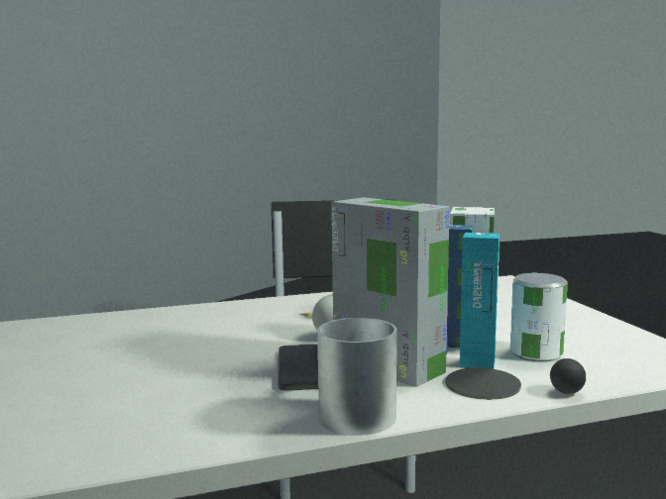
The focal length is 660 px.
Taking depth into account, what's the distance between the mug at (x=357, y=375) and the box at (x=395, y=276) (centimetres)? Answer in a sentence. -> I'd say 17.1 cm.
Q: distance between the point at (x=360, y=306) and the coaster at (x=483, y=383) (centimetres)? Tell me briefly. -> About 18.5 cm, straight-line.
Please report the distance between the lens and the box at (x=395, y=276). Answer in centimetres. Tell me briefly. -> Depth: 81.4 cm.
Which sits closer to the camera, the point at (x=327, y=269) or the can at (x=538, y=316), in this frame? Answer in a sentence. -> That's the can at (x=538, y=316).
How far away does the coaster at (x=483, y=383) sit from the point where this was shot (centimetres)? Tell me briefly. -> 81.2 cm from the camera.
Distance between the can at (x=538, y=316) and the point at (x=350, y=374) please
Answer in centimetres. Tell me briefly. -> Approximately 32.6 cm.
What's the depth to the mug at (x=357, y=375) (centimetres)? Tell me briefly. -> 68.3 cm from the camera.
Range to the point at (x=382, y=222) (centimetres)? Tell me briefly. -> Roughly 81.7 cm from the viewpoint.
